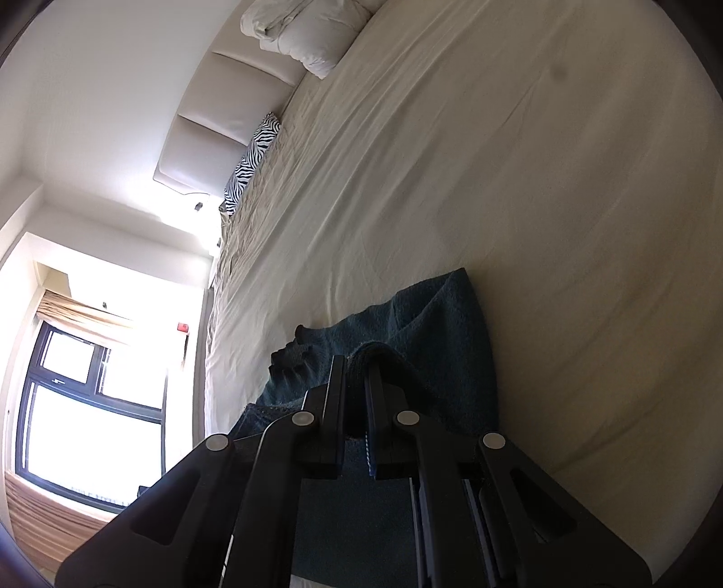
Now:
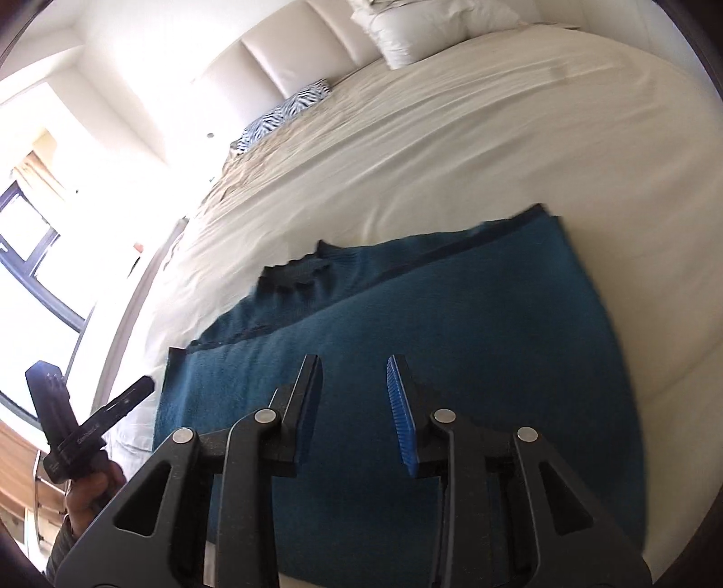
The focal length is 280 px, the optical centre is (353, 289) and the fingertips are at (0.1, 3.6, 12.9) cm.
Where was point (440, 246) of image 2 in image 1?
[372, 325]
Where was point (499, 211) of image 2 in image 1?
[418, 265]
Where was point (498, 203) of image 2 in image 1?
[416, 257]
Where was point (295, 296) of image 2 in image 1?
[297, 377]
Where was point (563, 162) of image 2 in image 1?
[470, 174]
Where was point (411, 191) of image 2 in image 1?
[352, 251]
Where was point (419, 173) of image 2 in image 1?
[355, 225]
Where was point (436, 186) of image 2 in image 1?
[369, 240]
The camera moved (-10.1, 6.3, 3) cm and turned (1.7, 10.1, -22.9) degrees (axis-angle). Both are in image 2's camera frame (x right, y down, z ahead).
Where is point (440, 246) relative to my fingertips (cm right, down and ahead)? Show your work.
In image 1: (372, 325)
Lens distortion: small
Corrected for the turn = (372, 325) rotated by (-1.7, -10.1, 22.9) degrees = (306, 328)
Parallax in x = 306 − 440 = -134 px
Pixels from centre = 306 − 353 = -47 px
Depth = (focal length × move right − pixels from centre × move ahead) ÷ parallax = (280 × (-10.1) − (-47) × 3) ÷ (-134) = (-2828 − (-141)) ÷ (-134) = -2687 ÷ (-134) = 20.1 cm
Right of the camera ≈ 6.5 cm
Down from the camera ≈ -3.2 cm
From the fingertips = (right, down, depth) − fingertips = (6.5, -3.2, 20.1) − (0.1, 3.6, 12.9) = (6.4, -6.8, 7.2) cm
Between the fingers? no
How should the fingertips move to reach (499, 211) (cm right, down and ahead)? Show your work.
In image 1: (418, 265)
Lens distortion: too large to triangulate
Depth by eye ≈ 20.1 cm
Right of the camera ≈ 12.0 cm
Down from the camera ≈ -6.5 cm
From the fingertips = (right, down, depth) − fingertips = (12.0, -6.5, 20.1) − (0.1, 3.6, 12.9) = (11.9, -10.1, 7.2) cm
Between the fingers? no
